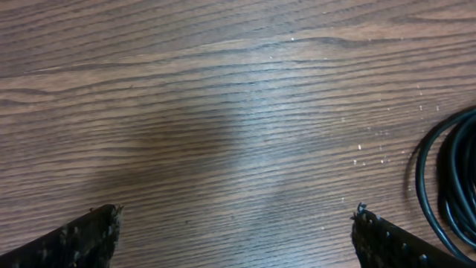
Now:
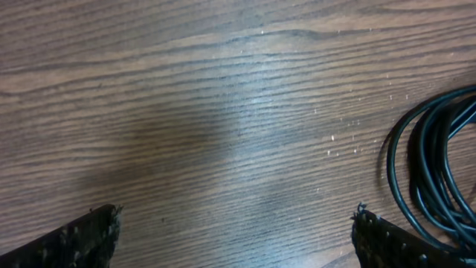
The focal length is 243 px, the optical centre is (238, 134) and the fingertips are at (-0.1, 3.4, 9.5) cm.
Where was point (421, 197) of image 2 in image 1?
[450, 212]
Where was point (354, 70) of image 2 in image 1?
[384, 79]
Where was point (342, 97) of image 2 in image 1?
[371, 107]
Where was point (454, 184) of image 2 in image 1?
out of view
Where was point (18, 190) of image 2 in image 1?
[49, 186]
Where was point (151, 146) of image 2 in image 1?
[177, 148]
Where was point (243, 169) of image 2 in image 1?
[268, 175]
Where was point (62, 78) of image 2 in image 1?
[95, 79]
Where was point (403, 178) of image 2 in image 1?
[432, 191]
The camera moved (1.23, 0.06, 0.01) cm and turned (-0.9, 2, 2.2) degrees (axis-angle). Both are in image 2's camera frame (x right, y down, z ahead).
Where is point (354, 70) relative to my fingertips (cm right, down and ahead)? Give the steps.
Match in image 1: (384, 79)
Lens distortion: small, but the shift is too small to rely on once the turn is undone
Estimated depth ~ 17.1 cm
Right of the camera = (x - centre x) * depth / focal length = (354 - 238) * 17.1 / 243 = 8.2 cm
Down from the camera = (y - centre y) * depth / focal length = (70 - 134) * 17.1 / 243 = -4.5 cm
Offset = (right, down, depth) - fingertips = (8.2, -4.5, 17.1) - (-0.1, 3.4, 9.5) = (8.3, -7.9, 7.6) cm
Between the fingers? no
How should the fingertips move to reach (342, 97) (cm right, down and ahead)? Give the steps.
Match in image 1: (371, 107)
Lens distortion: small, but the shift is too small to rely on once the turn is undone
Estimated depth ~ 17.1 cm
Right of the camera = (x - centre x) * depth / focal length = (342 - 238) * 17.1 / 243 = 7.3 cm
Down from the camera = (y - centre y) * depth / focal length = (97 - 134) * 17.1 / 243 = -2.6 cm
Offset = (right, down, depth) - fingertips = (7.3, -2.6, 17.1) - (-0.1, 3.4, 9.5) = (7.4, -6.0, 7.6) cm
Between the fingers? no
